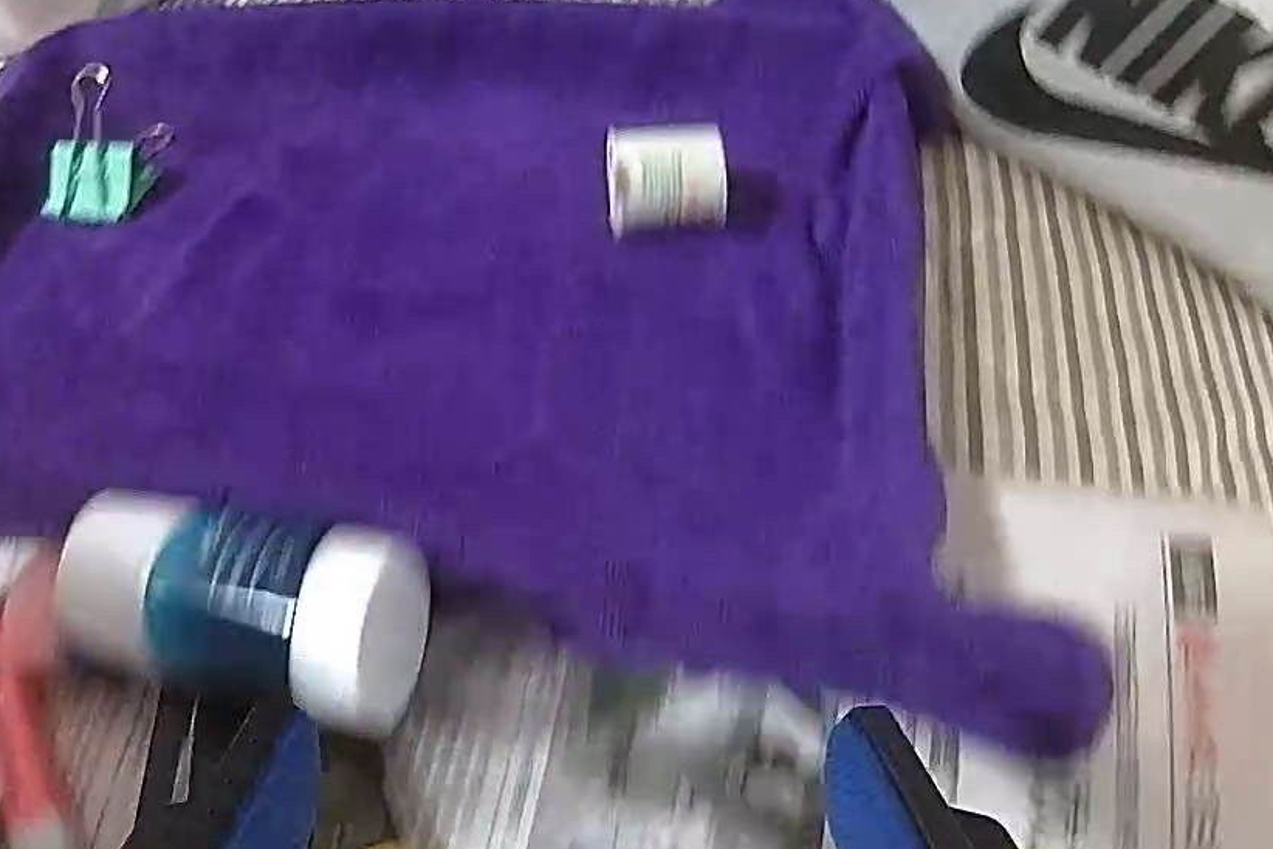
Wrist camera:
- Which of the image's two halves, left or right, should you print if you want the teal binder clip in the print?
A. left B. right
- A
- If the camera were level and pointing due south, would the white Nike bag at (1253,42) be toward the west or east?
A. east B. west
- B
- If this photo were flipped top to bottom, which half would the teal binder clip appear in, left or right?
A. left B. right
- A
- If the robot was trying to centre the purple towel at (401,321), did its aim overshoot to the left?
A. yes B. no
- B
